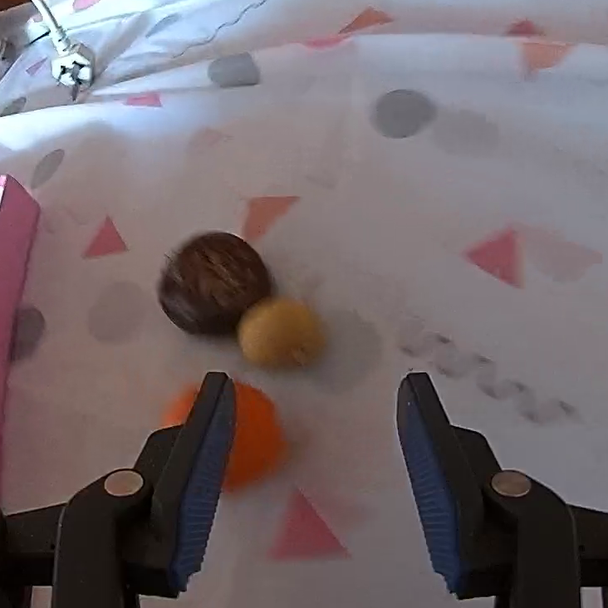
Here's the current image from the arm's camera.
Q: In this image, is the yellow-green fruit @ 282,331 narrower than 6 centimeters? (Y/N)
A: Y
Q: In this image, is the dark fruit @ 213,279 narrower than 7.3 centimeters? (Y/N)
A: Y
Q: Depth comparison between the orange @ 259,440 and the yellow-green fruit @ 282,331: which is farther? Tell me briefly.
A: It's the yellow-green fruit.
